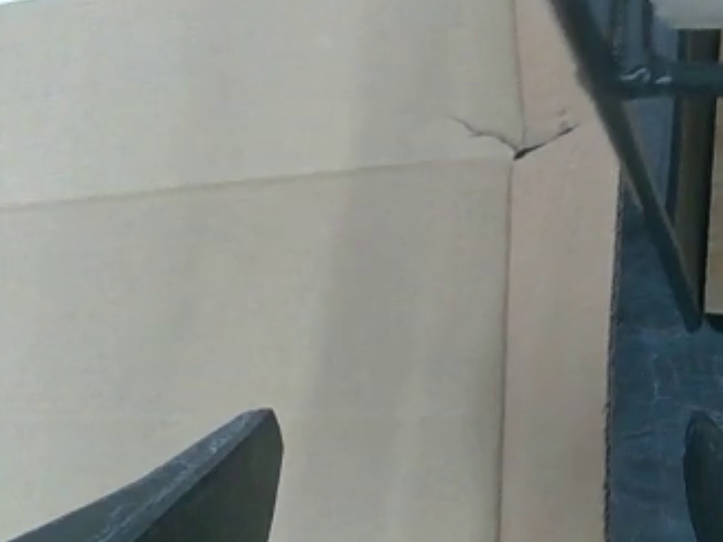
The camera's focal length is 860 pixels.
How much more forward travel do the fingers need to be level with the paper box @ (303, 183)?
0.095 m.

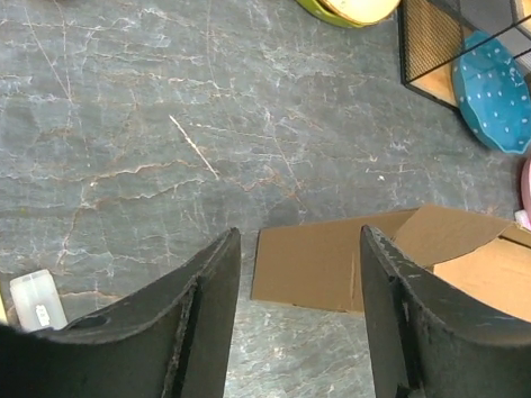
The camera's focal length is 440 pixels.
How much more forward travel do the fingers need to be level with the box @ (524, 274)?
0.061 m.

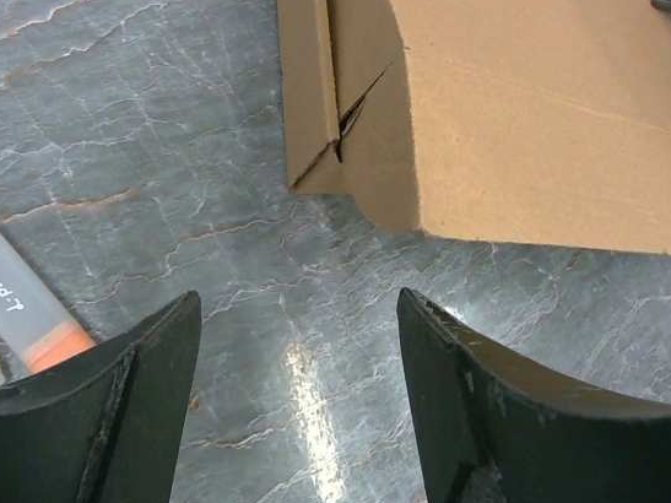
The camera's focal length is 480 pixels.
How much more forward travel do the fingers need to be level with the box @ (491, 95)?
0.066 m.

